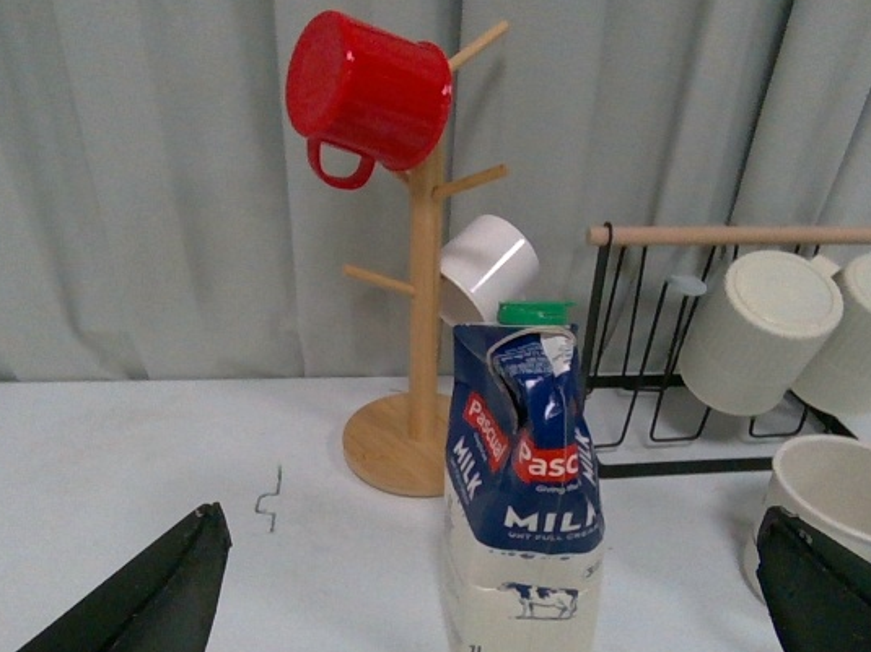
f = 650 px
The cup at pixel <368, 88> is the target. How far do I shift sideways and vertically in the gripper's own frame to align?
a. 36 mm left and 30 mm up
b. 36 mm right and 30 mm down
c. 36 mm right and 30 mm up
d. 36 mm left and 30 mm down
a
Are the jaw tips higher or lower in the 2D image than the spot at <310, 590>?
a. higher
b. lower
a
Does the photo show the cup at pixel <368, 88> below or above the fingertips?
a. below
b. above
b
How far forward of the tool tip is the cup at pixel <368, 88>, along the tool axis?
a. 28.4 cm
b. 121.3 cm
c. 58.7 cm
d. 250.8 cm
a
